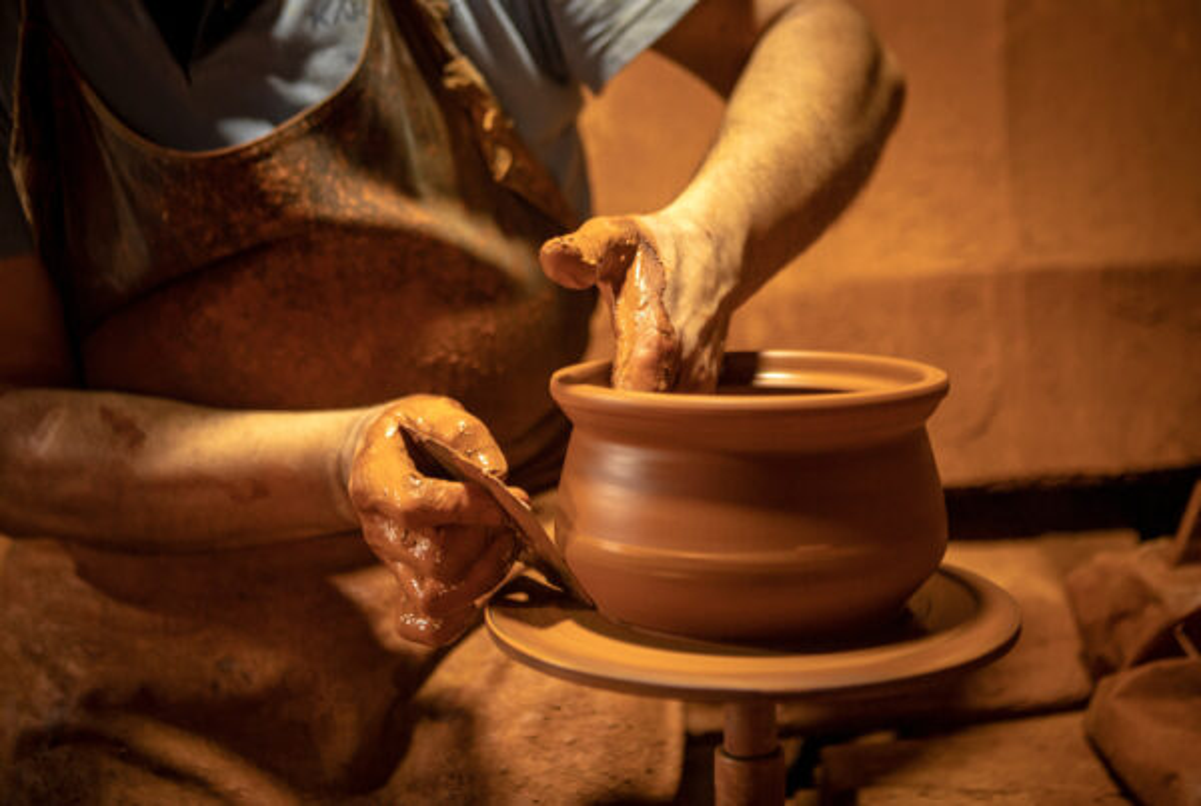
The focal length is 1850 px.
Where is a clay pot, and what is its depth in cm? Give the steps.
Location: (755, 497)
Edges: (559, 509), (939, 485)
Span in pixels = √((939 − 559)² + (509 − 485)²) = 381 px
Actual span ≈ 18.0 cm
Distance from the camera = focal length × actual span / span in pixels = 1850 × 18.0 / 381 = 87.4 cm
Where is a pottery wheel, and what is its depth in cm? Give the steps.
Location: (757, 671)
Edges: (505, 651), (1013, 639)
Span in pixels = √((1013 − 505)² + (651 − 639)²) = 508 px
Actual span ≈ 24.0 cm
Distance from the camera = focal length × actual span / span in pixels = 1850 × 24.0 / 508 = 87.4 cm
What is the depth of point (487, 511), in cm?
93.5
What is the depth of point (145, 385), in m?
1.180
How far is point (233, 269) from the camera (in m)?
1.137
